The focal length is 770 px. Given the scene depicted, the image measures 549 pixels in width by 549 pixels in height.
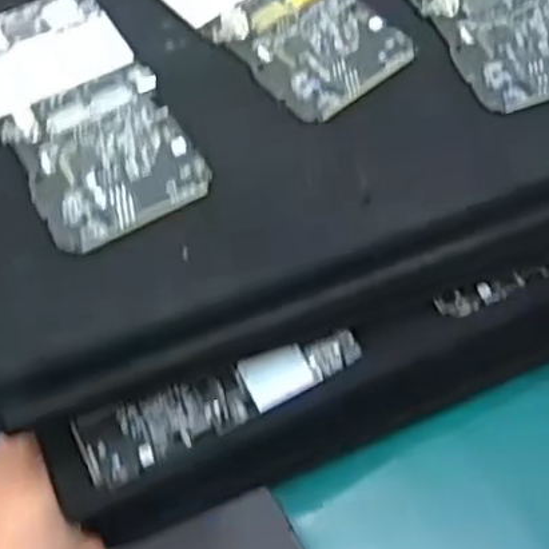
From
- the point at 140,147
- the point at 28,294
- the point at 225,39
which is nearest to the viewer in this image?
the point at 28,294

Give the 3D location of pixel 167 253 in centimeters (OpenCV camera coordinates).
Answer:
(-4.1, -0.8, 29.4)

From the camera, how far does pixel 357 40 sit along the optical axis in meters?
0.341

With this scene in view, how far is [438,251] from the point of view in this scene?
12.24 inches

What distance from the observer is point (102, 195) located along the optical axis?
301mm

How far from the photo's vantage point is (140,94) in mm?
327

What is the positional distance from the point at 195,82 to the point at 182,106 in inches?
0.57

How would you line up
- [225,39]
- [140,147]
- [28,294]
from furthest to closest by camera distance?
[225,39] → [140,147] → [28,294]

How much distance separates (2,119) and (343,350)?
178 mm

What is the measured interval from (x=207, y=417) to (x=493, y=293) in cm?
14.9

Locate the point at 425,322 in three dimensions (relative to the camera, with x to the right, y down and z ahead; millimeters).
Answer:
(72, 23, 364)

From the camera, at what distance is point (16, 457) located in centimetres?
35.0

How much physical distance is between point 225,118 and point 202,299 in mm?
82

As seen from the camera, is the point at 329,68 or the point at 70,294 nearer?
the point at 70,294

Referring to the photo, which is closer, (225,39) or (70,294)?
(70,294)

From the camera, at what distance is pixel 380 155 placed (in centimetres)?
31.4

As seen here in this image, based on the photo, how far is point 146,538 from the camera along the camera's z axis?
1.042 metres

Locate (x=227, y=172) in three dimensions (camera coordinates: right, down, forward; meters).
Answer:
(-0.019, -0.041, 0.308)

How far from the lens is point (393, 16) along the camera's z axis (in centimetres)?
35.0

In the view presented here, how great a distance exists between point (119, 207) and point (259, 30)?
0.111 m

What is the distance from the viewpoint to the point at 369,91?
0.329 m

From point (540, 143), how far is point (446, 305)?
8.8 centimetres

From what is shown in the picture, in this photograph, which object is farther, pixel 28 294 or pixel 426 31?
pixel 426 31
